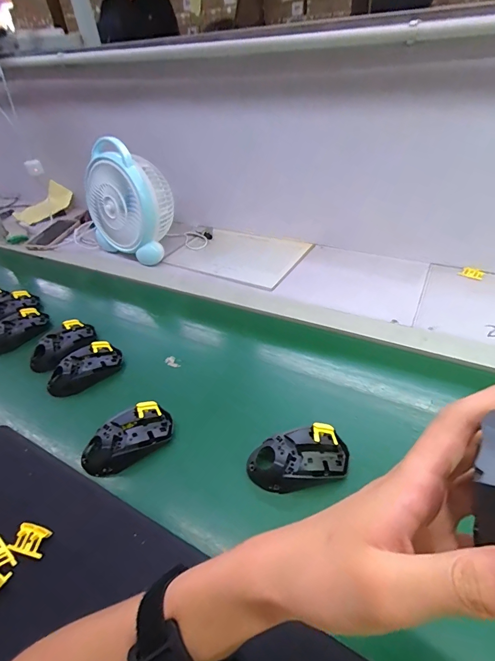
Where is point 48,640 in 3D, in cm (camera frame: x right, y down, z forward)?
(-13.4, 20.9, 23.9)

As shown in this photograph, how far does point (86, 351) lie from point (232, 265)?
403 mm

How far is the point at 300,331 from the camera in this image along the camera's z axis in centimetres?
61.2

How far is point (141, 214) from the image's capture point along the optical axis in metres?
0.789

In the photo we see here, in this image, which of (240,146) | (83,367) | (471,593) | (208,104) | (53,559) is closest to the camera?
(471,593)

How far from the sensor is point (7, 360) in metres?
0.635

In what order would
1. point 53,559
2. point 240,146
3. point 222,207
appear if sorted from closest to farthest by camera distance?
point 53,559 < point 240,146 < point 222,207

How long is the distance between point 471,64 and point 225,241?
0.609 metres

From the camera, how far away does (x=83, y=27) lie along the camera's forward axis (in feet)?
3.847

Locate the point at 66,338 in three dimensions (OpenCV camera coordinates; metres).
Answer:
(-0.312, 0.014, 0.614)

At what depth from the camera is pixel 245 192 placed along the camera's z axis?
1.316 metres

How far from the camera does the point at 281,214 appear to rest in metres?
1.320

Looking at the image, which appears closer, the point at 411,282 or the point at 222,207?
the point at 411,282

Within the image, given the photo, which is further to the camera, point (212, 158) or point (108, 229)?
point (212, 158)

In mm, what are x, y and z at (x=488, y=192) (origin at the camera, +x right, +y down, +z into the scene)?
(515, -294, 762)

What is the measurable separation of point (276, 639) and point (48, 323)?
0.641 m

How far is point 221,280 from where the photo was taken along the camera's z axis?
810 mm

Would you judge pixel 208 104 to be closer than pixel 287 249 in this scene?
No

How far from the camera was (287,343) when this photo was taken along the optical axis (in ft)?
2.028

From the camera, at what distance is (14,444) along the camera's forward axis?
465mm

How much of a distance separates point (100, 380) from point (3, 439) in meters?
0.146

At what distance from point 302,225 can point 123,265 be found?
713 millimetres

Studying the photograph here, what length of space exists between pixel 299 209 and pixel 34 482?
3.779ft
